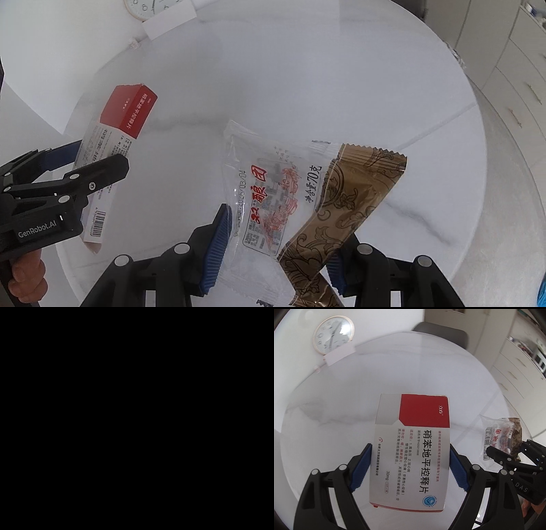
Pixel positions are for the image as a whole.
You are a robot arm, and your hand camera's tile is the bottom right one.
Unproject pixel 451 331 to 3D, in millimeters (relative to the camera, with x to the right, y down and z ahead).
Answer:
(336, -695, 592)

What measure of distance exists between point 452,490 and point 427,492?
160 mm

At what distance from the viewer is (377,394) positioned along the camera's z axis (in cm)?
32.1

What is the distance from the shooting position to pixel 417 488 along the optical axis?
0.091 metres

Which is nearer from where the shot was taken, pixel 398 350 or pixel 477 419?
pixel 477 419

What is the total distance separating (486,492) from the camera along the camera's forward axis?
178 millimetres

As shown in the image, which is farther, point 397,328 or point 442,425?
point 397,328

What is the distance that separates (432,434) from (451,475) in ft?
0.547

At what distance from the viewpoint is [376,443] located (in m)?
0.110

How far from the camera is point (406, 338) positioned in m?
0.547

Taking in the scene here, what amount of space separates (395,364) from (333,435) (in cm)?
34.8

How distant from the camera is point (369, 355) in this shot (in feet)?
1.475

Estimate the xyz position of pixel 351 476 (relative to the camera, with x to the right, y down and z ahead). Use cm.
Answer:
(-4.4, 4.3, 6.5)

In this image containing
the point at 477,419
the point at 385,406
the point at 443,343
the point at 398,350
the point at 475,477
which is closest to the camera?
the point at 475,477

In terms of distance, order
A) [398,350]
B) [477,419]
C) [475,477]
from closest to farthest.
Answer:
[475,477]
[477,419]
[398,350]

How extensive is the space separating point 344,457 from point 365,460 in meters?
0.196

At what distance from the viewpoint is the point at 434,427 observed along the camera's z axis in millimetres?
111

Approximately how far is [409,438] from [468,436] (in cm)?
21.2

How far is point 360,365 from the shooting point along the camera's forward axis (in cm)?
41.1

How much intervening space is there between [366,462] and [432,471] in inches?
2.59

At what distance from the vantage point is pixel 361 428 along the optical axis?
26.8 centimetres

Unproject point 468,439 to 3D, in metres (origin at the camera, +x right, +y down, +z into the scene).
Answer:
(0.153, 0.053, 0.250)

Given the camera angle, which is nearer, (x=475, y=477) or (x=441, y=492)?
(x=475, y=477)
